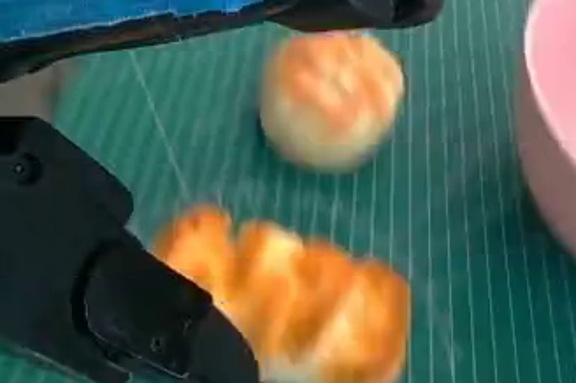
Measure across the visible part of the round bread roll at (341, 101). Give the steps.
Real size ~ 7.3 cm
Endpoints: (260, 101), (403, 101)
Size in the image = 403 - 260 = 143 px
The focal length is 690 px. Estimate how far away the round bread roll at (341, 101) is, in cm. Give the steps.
Depth = focal length * real size / size in the image = 690 * 7.3 / 143 = 35.2 cm
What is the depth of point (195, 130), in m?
0.366
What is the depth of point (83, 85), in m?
0.378
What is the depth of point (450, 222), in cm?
34.7
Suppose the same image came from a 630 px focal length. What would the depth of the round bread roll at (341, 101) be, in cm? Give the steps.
Depth = focal length * real size / size in the image = 630 * 7.3 / 143 = 32.2 cm
